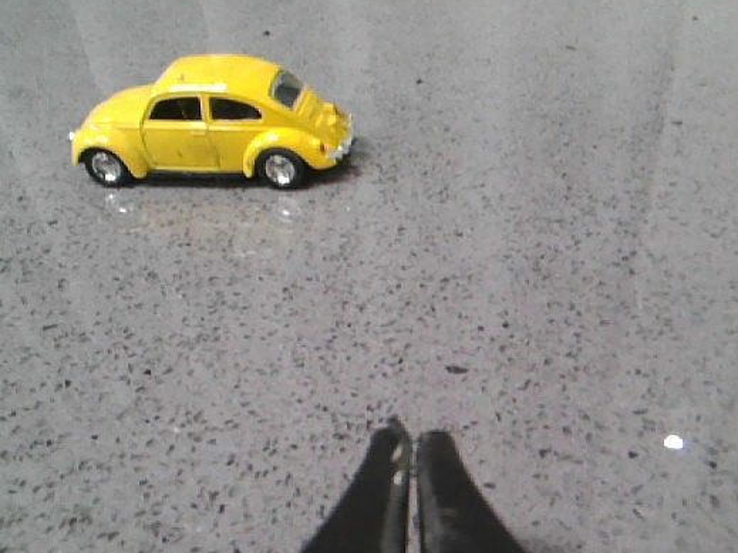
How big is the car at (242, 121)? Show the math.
Real size ~ 10.2 cm
Endpoints: (86, 120), (352, 122)
Size in pixels = sqrt((352 - 86)**2 + (122 - 120)**2) = 266 px
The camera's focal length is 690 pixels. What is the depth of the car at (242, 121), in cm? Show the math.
Depth = focal length * real size / size in pixels = 690 * 10.2 / 266 = 26.5 cm
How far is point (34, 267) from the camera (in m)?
0.235
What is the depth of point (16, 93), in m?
0.358
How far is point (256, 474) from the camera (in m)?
0.165
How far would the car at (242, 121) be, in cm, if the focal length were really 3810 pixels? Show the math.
Depth = focal length * real size / size in pixels = 3810 * 10.2 / 266 = 146.1 cm
